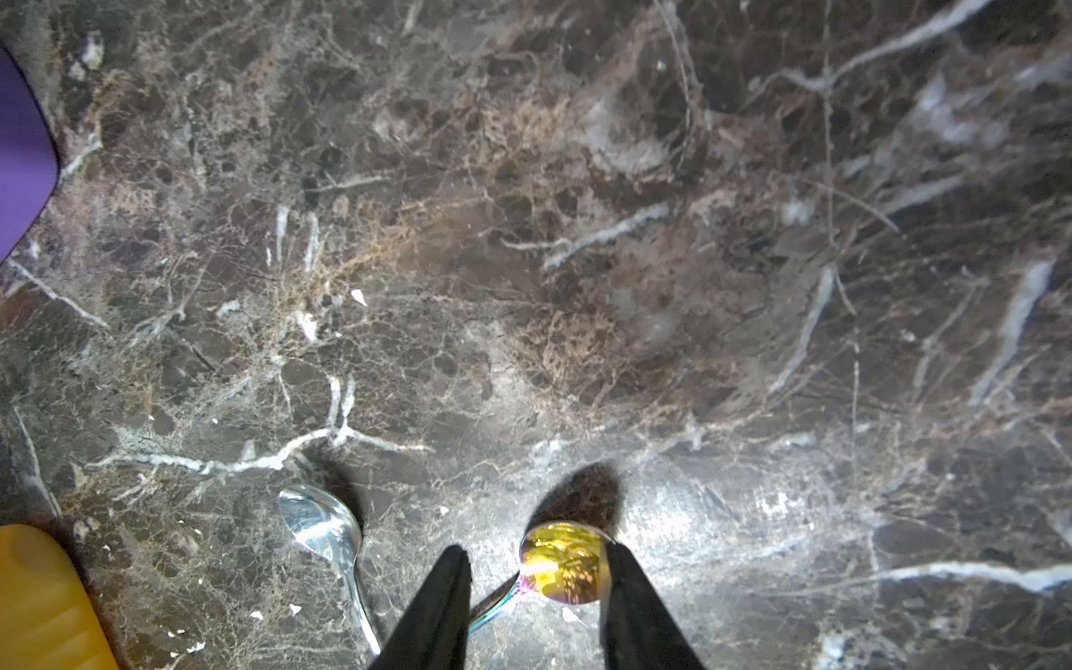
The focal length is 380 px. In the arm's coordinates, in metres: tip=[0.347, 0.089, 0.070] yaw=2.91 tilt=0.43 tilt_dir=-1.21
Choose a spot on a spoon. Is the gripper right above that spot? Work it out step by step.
Spoon: pixel (325, 529)
Going straight down, the gripper lands at: (568, 462)
Error right in the image ≈ -0.116 m
Error up in the image ≈ -0.042 m
Image right, in the arm's axes = (cos(yaw), sin(yaw)) = (cos(2.91), sin(2.91)) = (-0.973, 0.230)
Image up, in the arm's axes = (-sin(yaw), cos(yaw)) = (-0.230, -0.973)
Move = error right × image right + error up × image up = -0.116 × (-0.973, 0.230) + (-0.042) × (-0.230, -0.973) = (0.123, 0.014) m
Goal = tip + move = (0.347, 0.089) + (0.123, 0.014) = (0.470, 0.103) m
Length of the move = √(0.123² + 0.014²) = 0.124 m
Lined up (within 0.02 m)? 0.124 ≥ 0.02, so no
